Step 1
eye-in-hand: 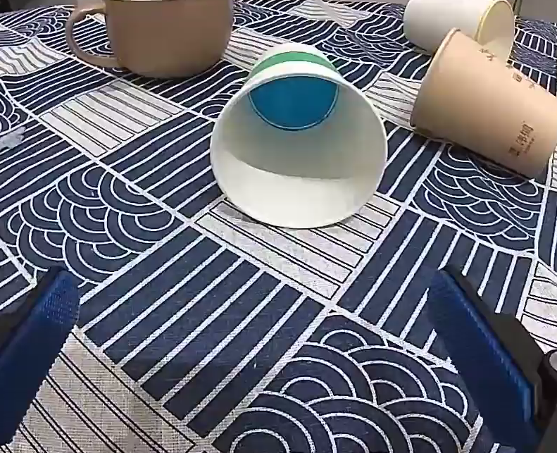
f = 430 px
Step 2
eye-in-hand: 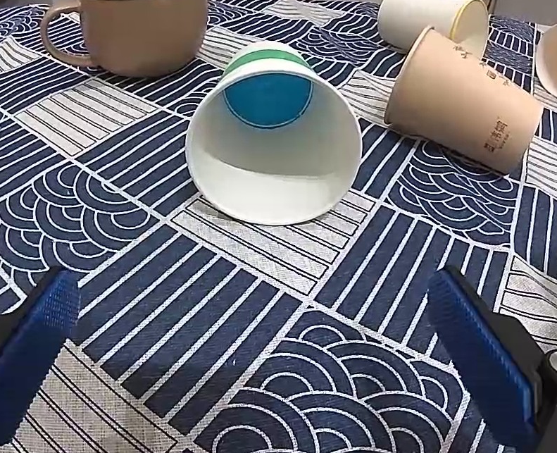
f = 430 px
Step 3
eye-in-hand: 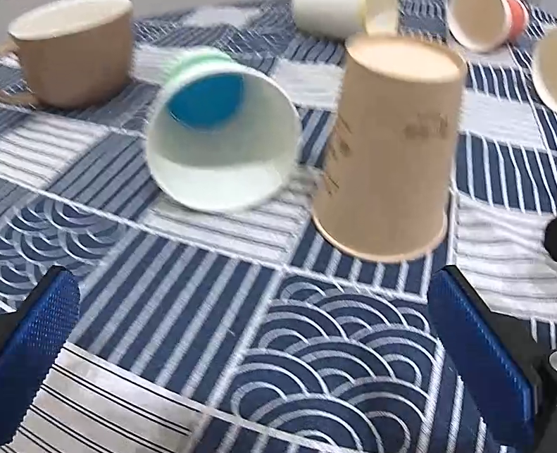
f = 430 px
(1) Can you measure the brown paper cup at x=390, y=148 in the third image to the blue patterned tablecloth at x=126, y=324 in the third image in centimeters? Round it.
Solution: 13 cm
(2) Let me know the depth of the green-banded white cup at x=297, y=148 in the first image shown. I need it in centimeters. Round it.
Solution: 24 cm
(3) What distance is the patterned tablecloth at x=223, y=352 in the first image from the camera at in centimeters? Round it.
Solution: 15 cm
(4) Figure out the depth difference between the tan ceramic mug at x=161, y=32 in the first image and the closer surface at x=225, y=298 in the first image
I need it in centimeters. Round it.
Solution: 8 cm
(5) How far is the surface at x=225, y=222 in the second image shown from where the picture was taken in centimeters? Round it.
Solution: 20 cm
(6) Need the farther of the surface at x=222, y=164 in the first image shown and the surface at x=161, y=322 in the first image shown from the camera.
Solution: the surface at x=222, y=164 in the first image shown
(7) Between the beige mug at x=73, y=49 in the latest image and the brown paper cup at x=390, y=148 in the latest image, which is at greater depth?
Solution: the beige mug
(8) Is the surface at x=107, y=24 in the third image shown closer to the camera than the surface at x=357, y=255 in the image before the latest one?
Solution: no
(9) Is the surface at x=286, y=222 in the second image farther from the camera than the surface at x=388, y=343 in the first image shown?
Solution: yes
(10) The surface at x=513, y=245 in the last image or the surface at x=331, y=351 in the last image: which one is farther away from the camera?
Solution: the surface at x=513, y=245 in the last image
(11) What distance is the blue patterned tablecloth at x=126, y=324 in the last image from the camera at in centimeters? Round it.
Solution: 17 cm
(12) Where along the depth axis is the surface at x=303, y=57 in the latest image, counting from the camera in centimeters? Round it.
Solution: 37 cm
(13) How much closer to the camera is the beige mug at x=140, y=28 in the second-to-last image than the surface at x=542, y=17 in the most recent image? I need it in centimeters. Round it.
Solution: 27 cm
